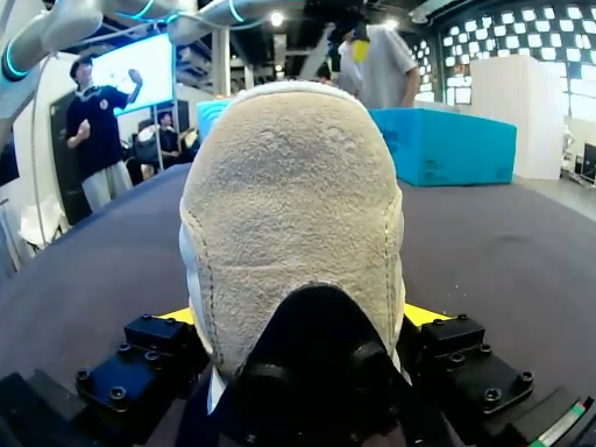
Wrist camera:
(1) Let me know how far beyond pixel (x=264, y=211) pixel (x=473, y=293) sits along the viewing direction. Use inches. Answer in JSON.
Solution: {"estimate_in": 2.6}
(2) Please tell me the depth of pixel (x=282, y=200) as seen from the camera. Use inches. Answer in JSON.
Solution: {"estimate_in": 3.0}
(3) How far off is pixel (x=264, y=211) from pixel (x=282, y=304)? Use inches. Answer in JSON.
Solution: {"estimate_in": 1.1}
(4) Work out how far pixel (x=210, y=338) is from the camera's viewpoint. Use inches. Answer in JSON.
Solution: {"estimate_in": 3.1}
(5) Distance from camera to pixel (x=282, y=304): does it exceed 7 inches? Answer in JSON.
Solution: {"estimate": false}
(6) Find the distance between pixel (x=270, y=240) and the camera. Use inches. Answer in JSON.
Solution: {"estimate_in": 3.0}
